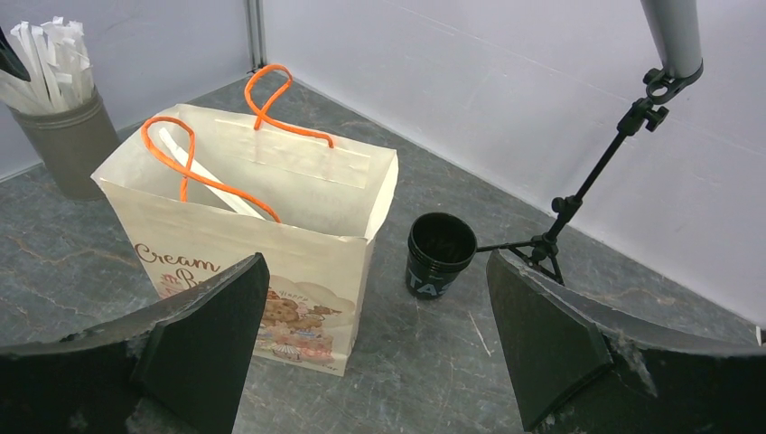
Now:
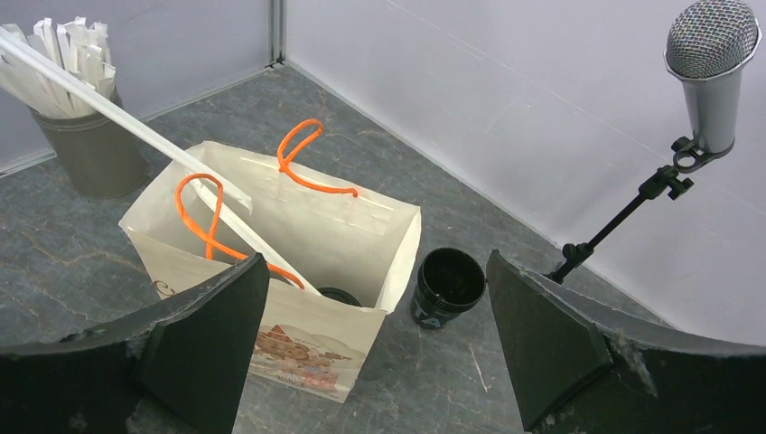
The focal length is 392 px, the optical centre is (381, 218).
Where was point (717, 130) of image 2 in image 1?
[683, 52]
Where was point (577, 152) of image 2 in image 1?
[558, 115]
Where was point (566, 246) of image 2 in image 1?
[555, 200]
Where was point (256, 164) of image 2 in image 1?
[231, 124]
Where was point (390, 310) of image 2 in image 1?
[370, 240]
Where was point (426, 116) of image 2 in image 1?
[407, 101]
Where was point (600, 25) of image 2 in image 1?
out of view
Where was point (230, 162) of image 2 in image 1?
[205, 125]
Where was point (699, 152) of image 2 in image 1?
[670, 80]
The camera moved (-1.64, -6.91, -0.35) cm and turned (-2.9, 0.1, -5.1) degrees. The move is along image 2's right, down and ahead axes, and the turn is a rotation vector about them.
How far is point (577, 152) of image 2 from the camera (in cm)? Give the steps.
Same point in image 1: (558, 115)
Lens distortion: small
With the camera's turn undone = (558, 115) rotated by (2.9, -0.1, 5.1) degrees = (569, 110)
Disparity in y = 110 − 152 = -42 px
Pixels from centre = 110 − 218 = -108 px
Depth = (focal length × move down − pixels from centre × move ahead) ÷ disparity = (392 × (-6.91) − (-108) × (-0.35)) ÷ (-42) = (-2708.72 − 37.8) ÷ (-42) = -2746.52 ÷ (-42) = 65.4 cm
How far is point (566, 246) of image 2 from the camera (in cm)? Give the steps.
Same point in image 1: (555, 200)
Lens distortion: small
With the camera's turn undone = (555, 200) rotated by (2.9, -0.1, 5.1) degrees = (556, 196)
Disparity in y = 196 − 246 = -50 px
Pixels from centre = 196 − 218 = -22 px
Depth = (focal length × move down − pixels from centre × move ahead) ÷ disparity = (392 × (-6.91) − (-22) × (-0.35)) ÷ (-50) = (-2708.72 − 7.7) ÷ (-50) = -2716.42 ÷ (-50) = 54.3 cm
